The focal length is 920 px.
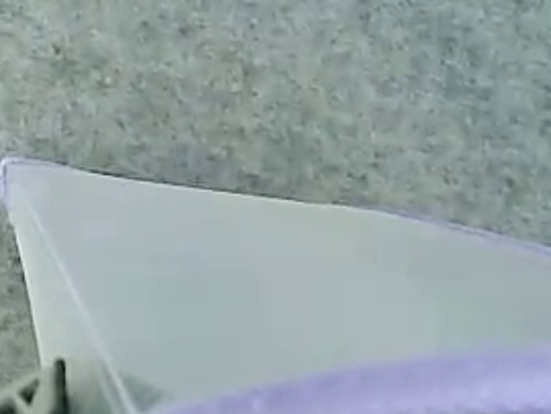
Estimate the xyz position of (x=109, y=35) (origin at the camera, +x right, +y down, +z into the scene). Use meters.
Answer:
(-0.062, -0.064, 0.341)

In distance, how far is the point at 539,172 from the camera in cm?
38.8

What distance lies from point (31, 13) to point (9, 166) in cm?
6.4

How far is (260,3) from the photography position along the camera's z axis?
0.372m

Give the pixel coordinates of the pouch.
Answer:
(309, 302)

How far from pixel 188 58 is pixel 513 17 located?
0.494 feet

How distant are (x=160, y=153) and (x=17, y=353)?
0.090 m

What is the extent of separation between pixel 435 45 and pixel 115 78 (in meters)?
0.138

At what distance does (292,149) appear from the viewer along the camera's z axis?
35.0 cm

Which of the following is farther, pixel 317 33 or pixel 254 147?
pixel 317 33

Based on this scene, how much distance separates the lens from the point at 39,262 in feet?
0.919

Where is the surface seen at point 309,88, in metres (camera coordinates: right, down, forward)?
(0.013, -0.046, 0.364)

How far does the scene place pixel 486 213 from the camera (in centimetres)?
36.9

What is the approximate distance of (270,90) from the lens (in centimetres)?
35.7

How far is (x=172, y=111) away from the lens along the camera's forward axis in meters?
0.338

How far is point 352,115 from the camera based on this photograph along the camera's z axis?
36.6 centimetres
